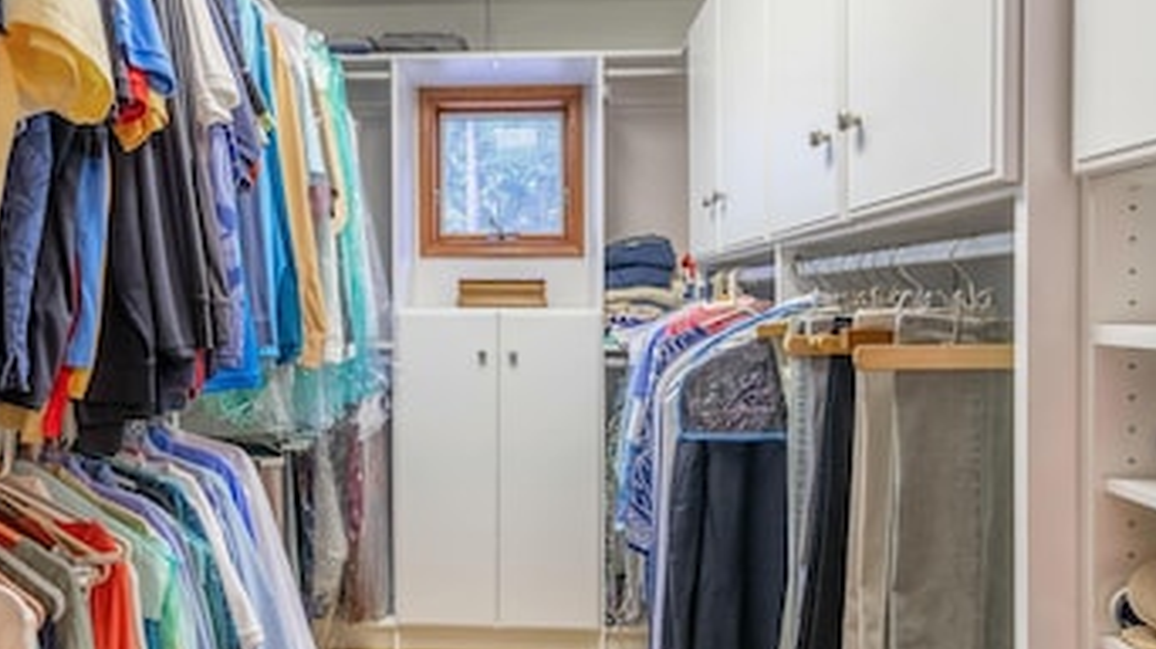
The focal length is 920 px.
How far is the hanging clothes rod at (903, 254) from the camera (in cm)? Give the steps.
Endpoints: (796, 272), (1014, 243)
True size: about 33.6 cm
Size in pixels = sqrt((1014 - 796)^2 + (272 - 243)^2) = 220 px
Depth = focal length * true size / size in pixels = 920 * 33.6 / 220 = 140.5 cm
